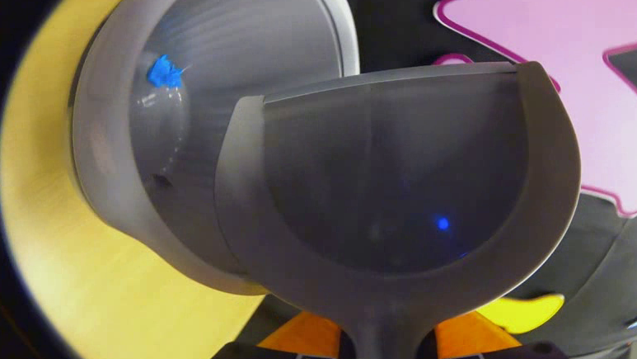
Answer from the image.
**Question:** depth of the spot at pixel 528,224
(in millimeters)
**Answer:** Measured from the camera, the spot at pixel 528,224 is 103 mm away.

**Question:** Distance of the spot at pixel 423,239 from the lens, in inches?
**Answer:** The spot at pixel 423,239 appears at a camera distance of 5.2 in.

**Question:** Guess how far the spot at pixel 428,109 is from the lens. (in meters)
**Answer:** The spot at pixel 428,109 sits 0.138 m from the camera.

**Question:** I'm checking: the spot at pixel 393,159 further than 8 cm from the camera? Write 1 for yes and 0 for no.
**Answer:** 1

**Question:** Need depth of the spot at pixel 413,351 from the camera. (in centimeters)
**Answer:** The estimated depth of the spot at pixel 413,351 from the camera is 8.1 cm.

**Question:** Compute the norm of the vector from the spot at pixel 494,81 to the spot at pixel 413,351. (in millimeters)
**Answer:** The spot at pixel 413,351 lies at a distance from the spot at pixel 494,81 of about 173 mm.

